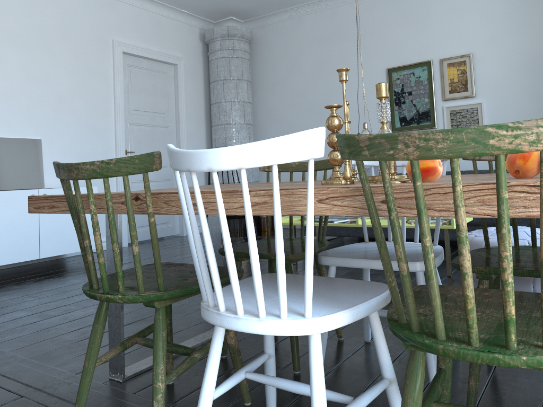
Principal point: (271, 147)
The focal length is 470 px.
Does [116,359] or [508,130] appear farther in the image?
[116,359]

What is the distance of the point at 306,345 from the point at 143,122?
448cm

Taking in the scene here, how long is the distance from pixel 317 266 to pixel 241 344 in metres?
0.49

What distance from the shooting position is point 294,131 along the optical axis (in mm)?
6617

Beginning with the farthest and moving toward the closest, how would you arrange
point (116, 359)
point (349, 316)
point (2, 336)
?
1. point (2, 336)
2. point (116, 359)
3. point (349, 316)

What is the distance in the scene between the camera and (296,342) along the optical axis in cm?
179

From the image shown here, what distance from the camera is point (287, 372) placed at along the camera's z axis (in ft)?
5.81

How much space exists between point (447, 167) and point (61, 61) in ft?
14.7

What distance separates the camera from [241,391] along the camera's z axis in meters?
1.53

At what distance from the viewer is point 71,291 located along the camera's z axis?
3.30 meters

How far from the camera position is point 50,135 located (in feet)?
16.0

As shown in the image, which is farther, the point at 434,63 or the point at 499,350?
the point at 434,63

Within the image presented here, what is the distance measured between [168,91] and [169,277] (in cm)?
514

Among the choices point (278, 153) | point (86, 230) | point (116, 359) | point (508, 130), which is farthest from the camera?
point (116, 359)

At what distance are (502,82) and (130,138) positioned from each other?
438 cm

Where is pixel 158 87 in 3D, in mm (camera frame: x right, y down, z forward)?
(-1504, -810, 6231)

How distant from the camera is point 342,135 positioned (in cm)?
92

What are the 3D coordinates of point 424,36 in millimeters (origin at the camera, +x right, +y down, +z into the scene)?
(1840, -1342, 5615)

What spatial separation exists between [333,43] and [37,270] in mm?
4397

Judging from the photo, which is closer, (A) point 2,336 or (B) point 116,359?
(B) point 116,359

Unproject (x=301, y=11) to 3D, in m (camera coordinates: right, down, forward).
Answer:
(0.42, -1.92, 6.57)

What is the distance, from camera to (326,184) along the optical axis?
1.41m

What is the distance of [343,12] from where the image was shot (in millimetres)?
6223
